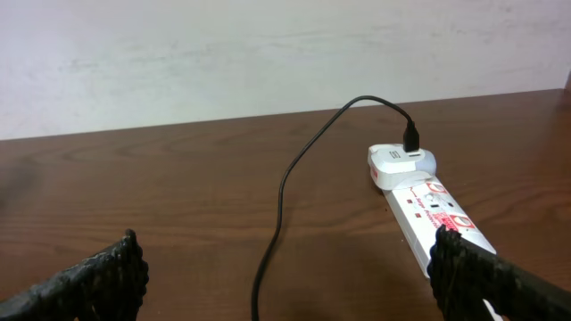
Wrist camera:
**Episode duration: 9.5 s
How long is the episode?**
9.5 seconds

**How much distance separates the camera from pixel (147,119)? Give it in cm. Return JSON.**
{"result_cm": 62.7}

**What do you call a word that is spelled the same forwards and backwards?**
A word spelled the same forwards and backwards is called a palindrome.

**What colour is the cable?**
The cable is black.

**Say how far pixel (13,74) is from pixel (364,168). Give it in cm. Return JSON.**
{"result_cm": 69.8}

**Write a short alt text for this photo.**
A cable is plugged into a device on a wooden surface, with dark gripper fingers at the lower edges.

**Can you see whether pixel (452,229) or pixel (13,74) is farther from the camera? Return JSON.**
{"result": "pixel (13,74)"}

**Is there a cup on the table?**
No, there is no cup on the table.

